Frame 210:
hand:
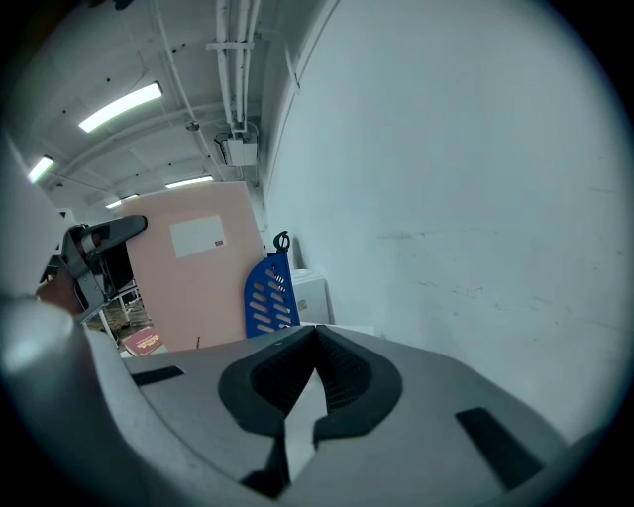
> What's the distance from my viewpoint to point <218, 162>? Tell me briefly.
10.4 ft, roughly.
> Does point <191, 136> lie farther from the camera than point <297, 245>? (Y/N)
Y
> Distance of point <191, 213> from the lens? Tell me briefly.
The camera is 0.6 ft from point <191, 213>.
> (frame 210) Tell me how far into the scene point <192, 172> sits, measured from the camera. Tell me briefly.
11.2 ft or so.
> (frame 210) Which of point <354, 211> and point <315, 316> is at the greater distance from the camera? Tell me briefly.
Point <315, 316> is the farther one.
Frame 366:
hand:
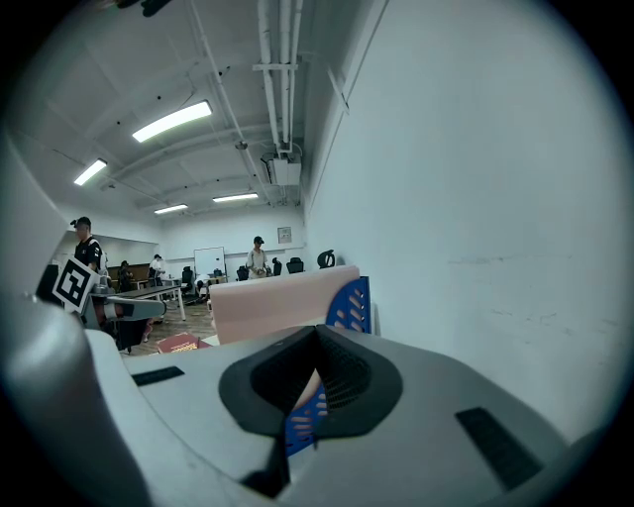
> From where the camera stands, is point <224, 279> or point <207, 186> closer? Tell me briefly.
Point <207, 186>.
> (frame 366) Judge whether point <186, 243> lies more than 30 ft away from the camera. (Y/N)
N
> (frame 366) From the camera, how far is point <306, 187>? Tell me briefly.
It's about 12.9 ft away.
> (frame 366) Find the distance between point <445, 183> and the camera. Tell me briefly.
1.1 ft.
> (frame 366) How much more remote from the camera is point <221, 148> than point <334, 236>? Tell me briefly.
Roughly 3.4 ft.
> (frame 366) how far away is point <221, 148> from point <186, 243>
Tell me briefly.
They're about 13.4 ft apart.
